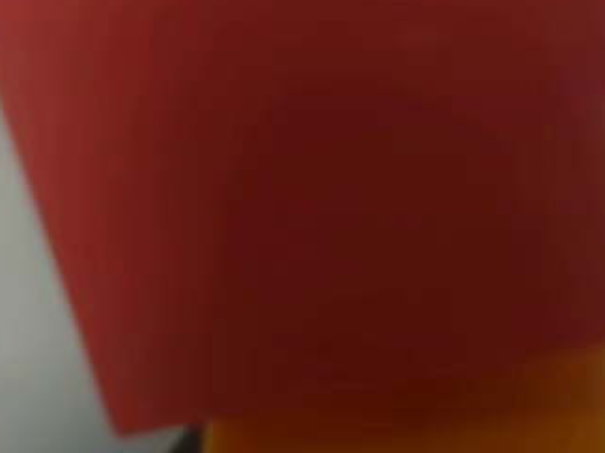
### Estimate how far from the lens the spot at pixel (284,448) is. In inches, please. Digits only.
3.7

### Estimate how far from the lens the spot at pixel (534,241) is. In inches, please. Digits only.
3.1

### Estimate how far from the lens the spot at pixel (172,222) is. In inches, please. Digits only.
3.2

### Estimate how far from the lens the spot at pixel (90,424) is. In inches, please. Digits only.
4.9

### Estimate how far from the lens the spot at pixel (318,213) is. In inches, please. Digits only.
3.1

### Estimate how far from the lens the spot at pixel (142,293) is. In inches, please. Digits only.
3.2

